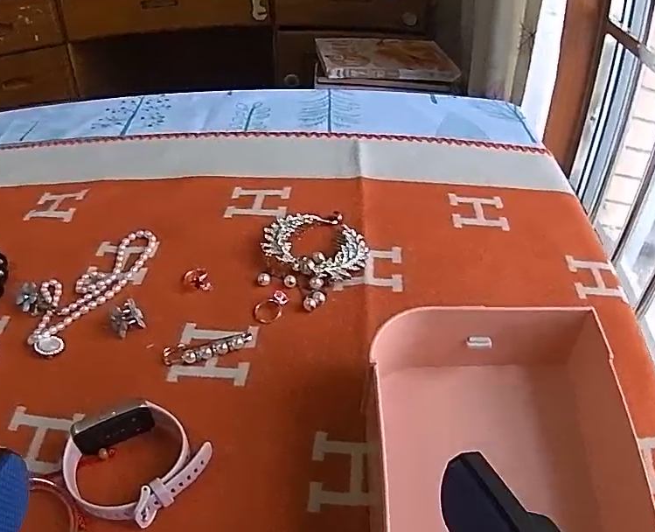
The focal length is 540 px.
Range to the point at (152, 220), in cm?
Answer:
39.9 cm
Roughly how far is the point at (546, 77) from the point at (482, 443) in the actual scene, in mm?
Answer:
641 mm
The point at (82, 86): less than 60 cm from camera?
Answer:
no
